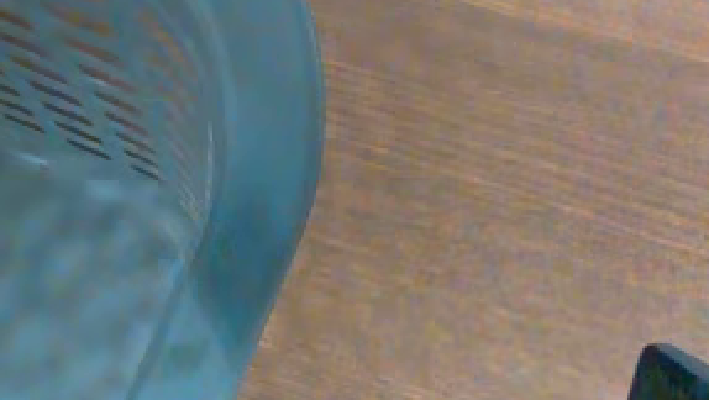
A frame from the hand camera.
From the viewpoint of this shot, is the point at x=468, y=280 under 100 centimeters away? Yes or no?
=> yes
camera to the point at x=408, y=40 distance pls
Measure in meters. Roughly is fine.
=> 0.46 meters
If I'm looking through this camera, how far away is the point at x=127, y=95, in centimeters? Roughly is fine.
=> 26 centimeters
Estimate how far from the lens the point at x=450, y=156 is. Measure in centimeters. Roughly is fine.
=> 44 centimeters
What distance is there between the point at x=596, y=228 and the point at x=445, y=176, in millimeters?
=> 81 millimeters
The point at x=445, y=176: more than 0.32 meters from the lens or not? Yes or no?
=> yes
